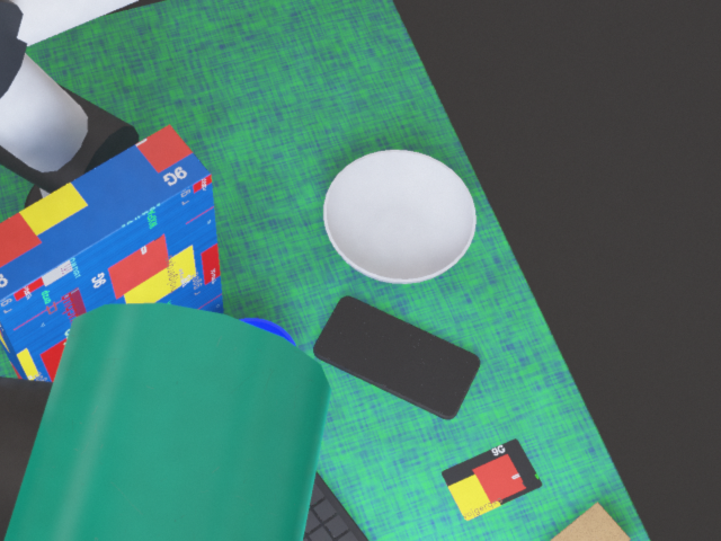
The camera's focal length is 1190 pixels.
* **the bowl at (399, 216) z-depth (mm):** 1297
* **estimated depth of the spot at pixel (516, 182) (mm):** 2325
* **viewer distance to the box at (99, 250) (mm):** 927
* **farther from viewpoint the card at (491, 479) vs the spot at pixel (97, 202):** card at (491, 479)
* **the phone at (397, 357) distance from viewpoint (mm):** 1214
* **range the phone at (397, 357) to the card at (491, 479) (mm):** 154
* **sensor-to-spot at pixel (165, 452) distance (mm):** 361
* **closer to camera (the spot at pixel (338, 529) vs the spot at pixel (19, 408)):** spot at pixel (19, 408)
